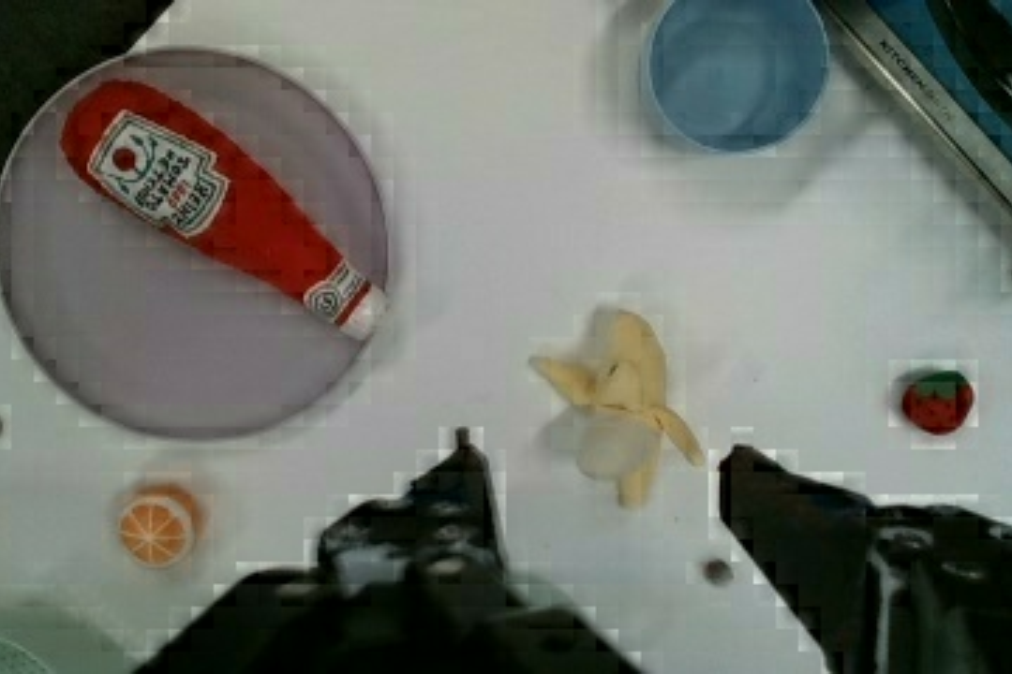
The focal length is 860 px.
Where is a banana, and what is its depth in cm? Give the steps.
Position in the image: (617, 402)
Edges: (585, 331), (654, 481)
Size in the image = sqrt((654 - 585)^2 + (481 - 331)^2) = 165 px
True size: about 11.0 cm
Depth = focal length * true size / size in the image = 860 * 11.0 / 165 = 57.3 cm
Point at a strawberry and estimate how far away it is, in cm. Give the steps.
Position in the image: (937, 402)
Edges: (900, 402), (971, 402)
Size in the image = 971 - 900 = 71 px
True size: about 4.5 cm
Depth = focal length * true size / size in the image = 860 * 4.5 / 71 = 54.5 cm
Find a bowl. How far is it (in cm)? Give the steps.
Position in the image: (737, 71)
Edges: (642, 75), (827, 75)
Size in the image = 827 - 642 = 185 px
True size: about 11.3 cm
Depth = focal length * true size / size in the image = 860 * 11.3 / 185 = 52.5 cm
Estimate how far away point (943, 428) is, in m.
0.579
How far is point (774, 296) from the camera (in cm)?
58.3
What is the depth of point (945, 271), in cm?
58.6
